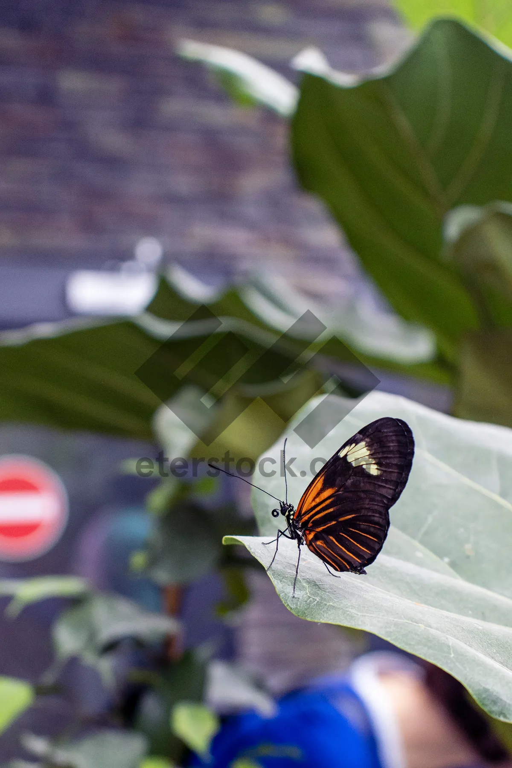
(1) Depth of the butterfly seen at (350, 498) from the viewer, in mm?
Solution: Somewhere near 200mm.
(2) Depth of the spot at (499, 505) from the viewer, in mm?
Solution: Somewhere near 203mm.
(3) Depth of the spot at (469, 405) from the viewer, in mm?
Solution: Somewhere near 296mm.
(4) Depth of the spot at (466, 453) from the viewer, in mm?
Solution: Somewhere near 208mm.
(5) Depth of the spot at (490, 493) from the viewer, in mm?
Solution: Somewhere near 205mm.
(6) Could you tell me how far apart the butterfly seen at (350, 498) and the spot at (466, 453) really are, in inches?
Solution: approx 1.2in
